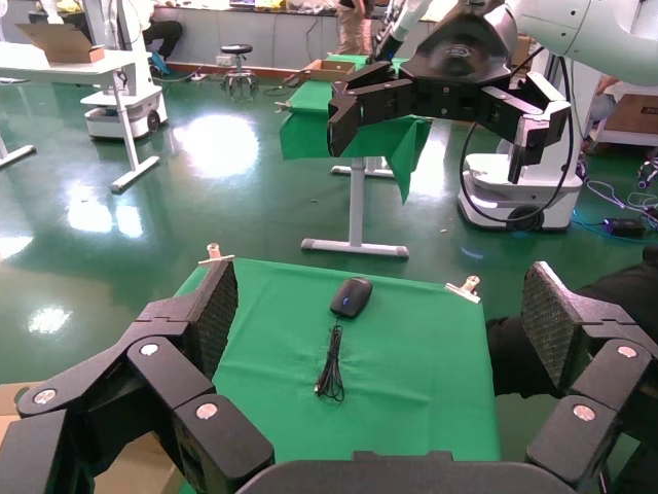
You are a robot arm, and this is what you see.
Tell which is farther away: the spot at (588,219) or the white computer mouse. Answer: Not found.
What is the depth value of the mouse, in meters? Number only. Answer: 0.8
